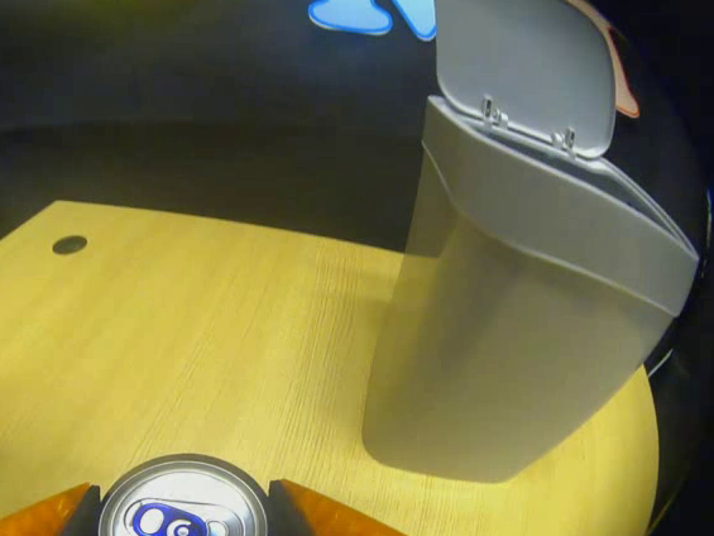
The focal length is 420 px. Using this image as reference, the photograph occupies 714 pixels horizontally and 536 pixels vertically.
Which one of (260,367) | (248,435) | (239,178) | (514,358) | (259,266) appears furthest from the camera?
(239,178)

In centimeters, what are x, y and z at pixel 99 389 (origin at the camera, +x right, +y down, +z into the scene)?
(-19.7, 10.9, 25.5)

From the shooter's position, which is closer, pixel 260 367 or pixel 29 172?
pixel 260 367

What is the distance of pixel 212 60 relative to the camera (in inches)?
17.54

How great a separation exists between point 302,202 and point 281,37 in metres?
0.267

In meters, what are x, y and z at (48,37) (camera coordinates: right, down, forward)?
(-0.370, -0.410, 0.366)

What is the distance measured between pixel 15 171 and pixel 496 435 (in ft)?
2.311

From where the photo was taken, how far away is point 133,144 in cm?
49.0

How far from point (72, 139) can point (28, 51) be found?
0.188m

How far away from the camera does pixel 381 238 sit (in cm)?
60.0

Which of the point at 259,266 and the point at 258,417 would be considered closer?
the point at 258,417

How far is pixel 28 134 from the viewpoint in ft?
1.398

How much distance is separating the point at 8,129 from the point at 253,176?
38.7 cm

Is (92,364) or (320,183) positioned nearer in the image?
(92,364)

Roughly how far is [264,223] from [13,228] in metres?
0.417

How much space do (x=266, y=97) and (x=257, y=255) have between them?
0.240 metres

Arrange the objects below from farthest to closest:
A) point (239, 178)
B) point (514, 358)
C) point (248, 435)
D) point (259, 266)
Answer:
1. point (239, 178)
2. point (259, 266)
3. point (248, 435)
4. point (514, 358)

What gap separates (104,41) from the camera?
0.398m

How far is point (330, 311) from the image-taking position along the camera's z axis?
413 millimetres

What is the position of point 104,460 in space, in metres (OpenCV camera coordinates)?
(-0.163, 0.152, 0.207)

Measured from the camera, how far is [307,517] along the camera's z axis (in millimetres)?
113

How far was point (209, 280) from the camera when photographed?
40.7 centimetres

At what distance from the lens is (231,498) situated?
0.367 feet
